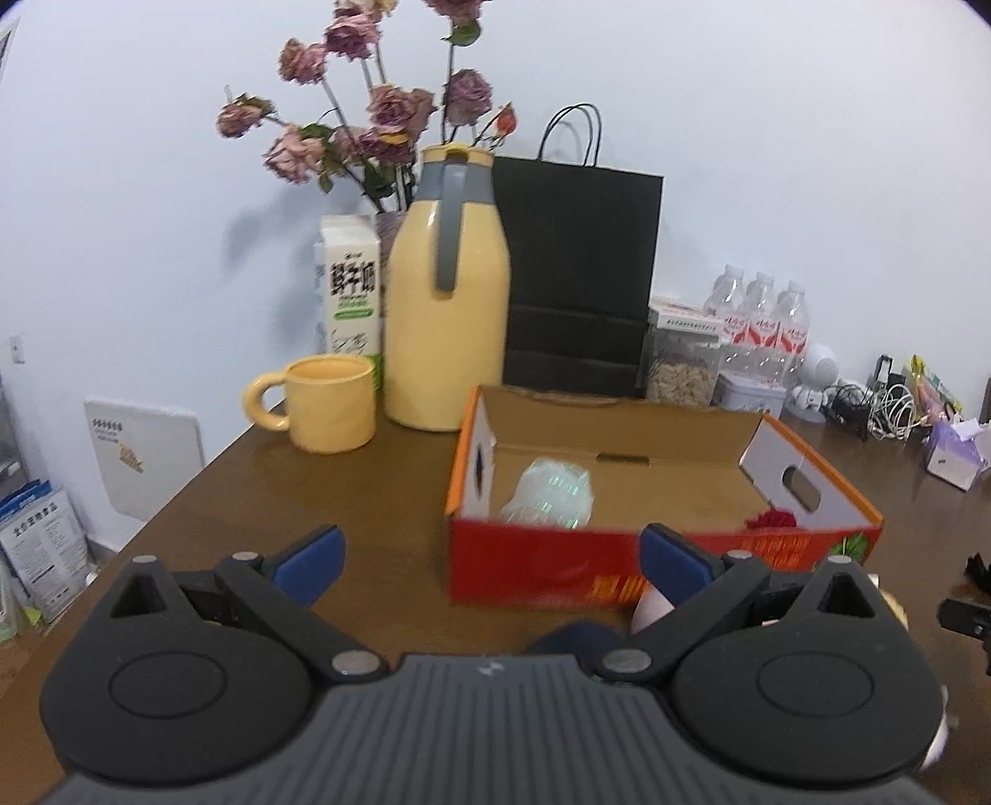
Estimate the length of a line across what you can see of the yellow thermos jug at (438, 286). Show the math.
True span ≈ 13.6 cm
Opposite edges: (385, 284), (510, 291)
Span in pixels = √((510 − 385)² + (291 − 284)²) = 125 px
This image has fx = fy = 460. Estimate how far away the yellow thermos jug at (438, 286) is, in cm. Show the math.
Distance = focal length × true span ÷ span in pixels = 460 × 13.6 ÷ 125 = 50.0 cm
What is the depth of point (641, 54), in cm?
53.7
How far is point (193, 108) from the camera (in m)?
0.592
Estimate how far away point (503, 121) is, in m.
0.420
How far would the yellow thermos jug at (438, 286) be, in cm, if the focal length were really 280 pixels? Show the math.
Distance = focal length × true span ÷ span in pixels = 280 × 13.6 ÷ 125 = 30.5 cm
